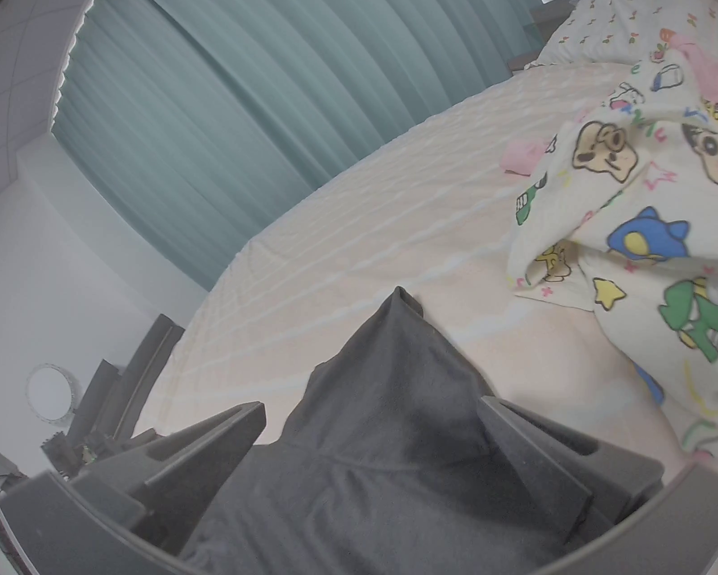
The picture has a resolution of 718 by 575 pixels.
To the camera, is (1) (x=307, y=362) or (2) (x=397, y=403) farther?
(1) (x=307, y=362)

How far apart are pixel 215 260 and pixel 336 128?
157.3cm

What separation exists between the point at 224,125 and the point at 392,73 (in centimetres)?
100.5

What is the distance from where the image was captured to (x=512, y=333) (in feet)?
0.441

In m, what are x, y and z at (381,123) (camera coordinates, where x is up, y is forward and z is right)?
(0.857, 1.063, 0.116)

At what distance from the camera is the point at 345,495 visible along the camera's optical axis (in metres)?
0.119

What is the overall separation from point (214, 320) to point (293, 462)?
605 mm

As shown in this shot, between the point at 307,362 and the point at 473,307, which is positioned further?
the point at 307,362

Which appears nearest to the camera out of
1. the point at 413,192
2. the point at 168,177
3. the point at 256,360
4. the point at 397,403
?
the point at 397,403

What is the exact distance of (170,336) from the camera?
5.650ft

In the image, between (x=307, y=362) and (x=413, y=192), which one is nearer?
(x=307, y=362)

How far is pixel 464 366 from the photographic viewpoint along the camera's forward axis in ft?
0.429

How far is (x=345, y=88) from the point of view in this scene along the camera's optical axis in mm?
948

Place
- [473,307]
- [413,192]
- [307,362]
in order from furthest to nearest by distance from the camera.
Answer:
[413,192] → [307,362] → [473,307]

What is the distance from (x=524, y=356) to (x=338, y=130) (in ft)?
4.404

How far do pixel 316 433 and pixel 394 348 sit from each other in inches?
3.53

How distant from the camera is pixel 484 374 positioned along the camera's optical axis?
131 mm

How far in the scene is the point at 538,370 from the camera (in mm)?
110

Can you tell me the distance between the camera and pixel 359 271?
30.5 cm

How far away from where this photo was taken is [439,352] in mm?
146

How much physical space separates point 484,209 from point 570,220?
139 millimetres

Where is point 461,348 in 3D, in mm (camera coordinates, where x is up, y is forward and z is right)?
(-43, 152, 72)

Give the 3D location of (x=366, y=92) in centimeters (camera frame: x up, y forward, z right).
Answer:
(97.7, 95.6, 3.0)
